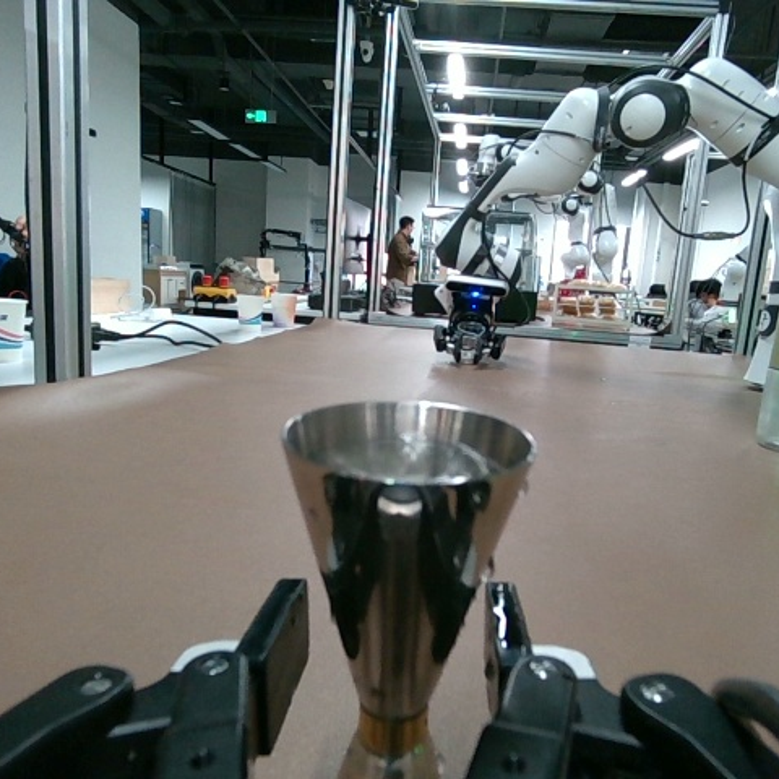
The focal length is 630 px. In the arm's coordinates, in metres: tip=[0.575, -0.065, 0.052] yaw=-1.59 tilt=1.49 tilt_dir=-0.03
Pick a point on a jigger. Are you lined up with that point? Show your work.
Jigger: pixel (408, 534)
Where the gripper would land, going straight down: (395, 634)
Gap right in the picture: about 0.003 m
Gap up in the picture: about -0.049 m, ignoring height (the point only appears above the landing spot because of the viewpoint)
Picture right, in the arm's axes = (cos(yaw), sin(yaw)) = (cos(-1.59), sin(-1.59)) = (-0.019, -1.000)
Picture up, in the arm's axes = (-sin(yaw), cos(yaw)) = (1.000, -0.019)
Move = gap right * picture right + gap up * picture up = 0.003 * (-0.019, -1.000) + (-0.049) * (1.000, -0.019) = (-0.049, -0.002) m
Target = tip + move = (0.575, -0.065) + (-0.049, -0.002) = (0.526, -0.067) m
Distance to move = sqrt((-0.049)^2 + (-0.002)^2) = 0.049 m
Lined up (within 0.02 m)? 0.049 >= 0.02, so no
